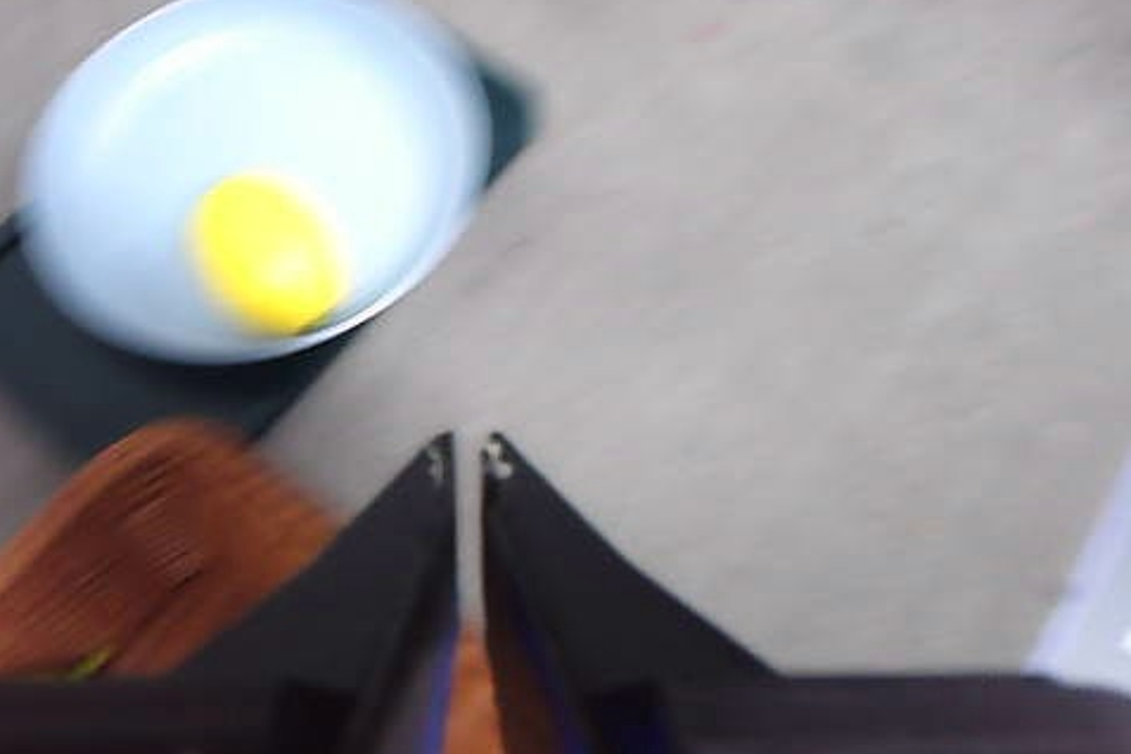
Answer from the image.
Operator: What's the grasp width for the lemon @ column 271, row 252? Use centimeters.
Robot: Close to 7 centimeters.
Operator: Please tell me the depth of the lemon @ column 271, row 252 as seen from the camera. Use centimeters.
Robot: Close to 44 centimeters.
